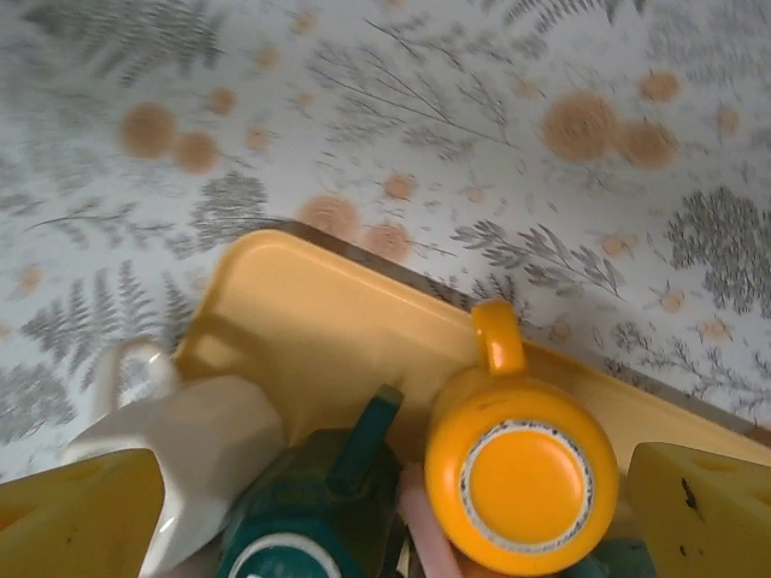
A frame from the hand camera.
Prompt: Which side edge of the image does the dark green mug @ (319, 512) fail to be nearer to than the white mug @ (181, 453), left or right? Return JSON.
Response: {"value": "left"}

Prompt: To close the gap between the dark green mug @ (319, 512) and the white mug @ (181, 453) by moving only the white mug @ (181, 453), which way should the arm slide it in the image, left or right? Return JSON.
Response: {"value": "right"}

